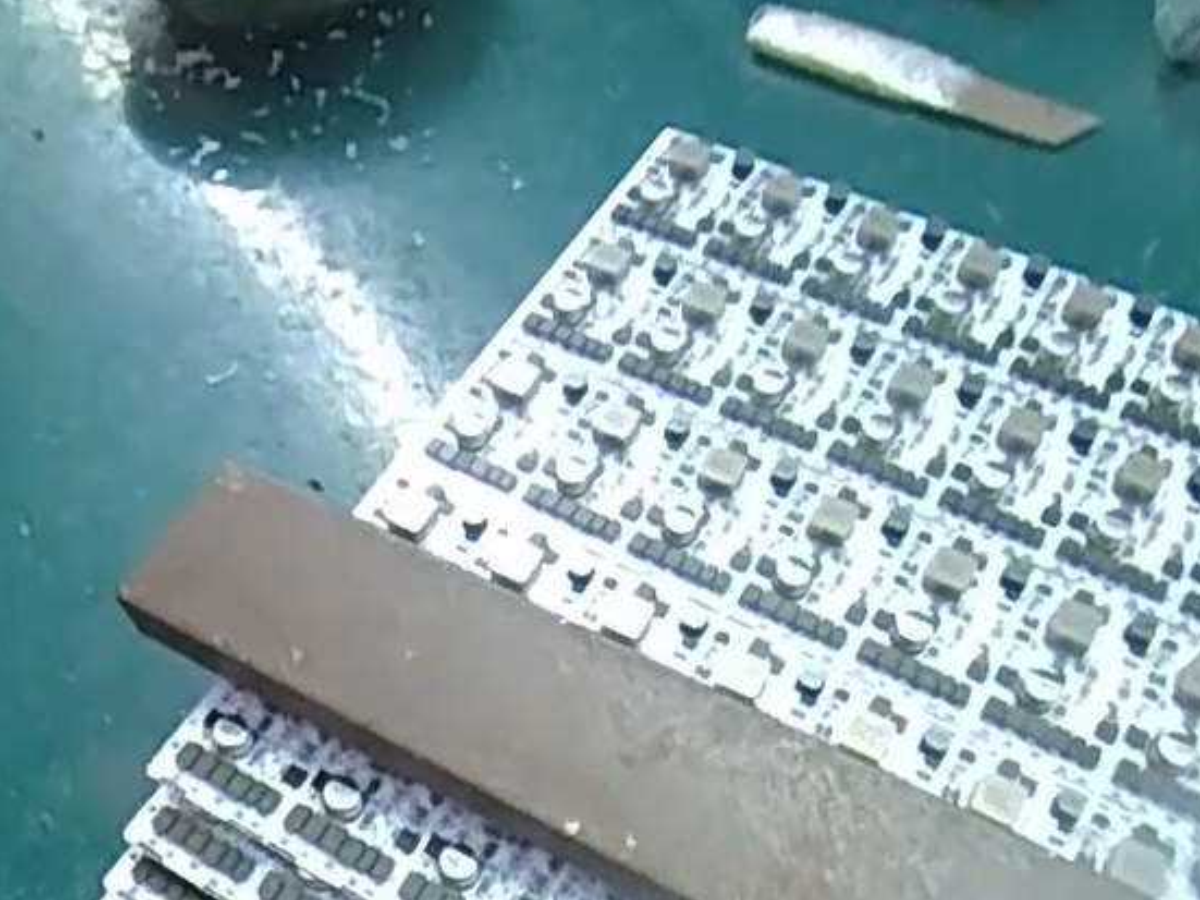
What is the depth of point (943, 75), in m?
0.371
